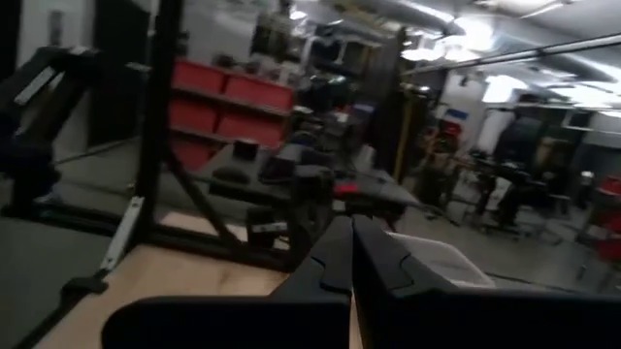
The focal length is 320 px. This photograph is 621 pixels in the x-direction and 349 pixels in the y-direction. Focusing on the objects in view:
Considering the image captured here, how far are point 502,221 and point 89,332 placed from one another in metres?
4.843

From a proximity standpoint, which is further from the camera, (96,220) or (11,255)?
(96,220)

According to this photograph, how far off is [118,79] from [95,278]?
3.472 metres

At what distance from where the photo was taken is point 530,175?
429.6 cm

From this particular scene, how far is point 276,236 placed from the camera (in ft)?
1.542

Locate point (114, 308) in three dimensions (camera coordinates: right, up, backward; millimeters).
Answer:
(-323, -215, -506)

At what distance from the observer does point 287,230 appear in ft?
1.530

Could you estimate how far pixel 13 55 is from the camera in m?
2.104

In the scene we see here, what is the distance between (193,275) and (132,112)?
3.666 m

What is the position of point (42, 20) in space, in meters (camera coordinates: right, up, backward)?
(-2.502, 1.436, -2.882)

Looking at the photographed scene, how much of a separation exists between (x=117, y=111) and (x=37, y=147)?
330.0 centimetres

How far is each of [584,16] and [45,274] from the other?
16.428ft

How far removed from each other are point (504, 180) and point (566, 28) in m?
1.977

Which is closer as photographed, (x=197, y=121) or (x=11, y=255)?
(x=11, y=255)

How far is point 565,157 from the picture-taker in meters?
4.531

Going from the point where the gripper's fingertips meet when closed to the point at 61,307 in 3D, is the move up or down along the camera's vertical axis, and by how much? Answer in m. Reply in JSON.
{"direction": "down", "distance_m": 0.185}

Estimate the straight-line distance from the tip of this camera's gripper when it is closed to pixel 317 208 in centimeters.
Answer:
36.1

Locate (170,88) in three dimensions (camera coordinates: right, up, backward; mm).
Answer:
(-278, 171, -611)

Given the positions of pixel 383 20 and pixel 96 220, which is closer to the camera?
pixel 96 220

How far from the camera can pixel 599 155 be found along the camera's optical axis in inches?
170.46

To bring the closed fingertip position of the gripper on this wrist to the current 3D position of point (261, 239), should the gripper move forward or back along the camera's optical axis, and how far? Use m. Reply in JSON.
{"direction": "forward", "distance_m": 0.359}

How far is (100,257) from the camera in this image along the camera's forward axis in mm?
614

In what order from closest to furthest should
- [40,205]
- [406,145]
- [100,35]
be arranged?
[40,205]
[406,145]
[100,35]

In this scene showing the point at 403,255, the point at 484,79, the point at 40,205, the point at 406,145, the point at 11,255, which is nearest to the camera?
the point at 403,255

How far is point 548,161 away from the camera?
4.618m

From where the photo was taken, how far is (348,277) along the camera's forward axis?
66 millimetres

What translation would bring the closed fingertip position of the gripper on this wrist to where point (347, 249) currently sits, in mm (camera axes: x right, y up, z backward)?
(-2, 0, 30)
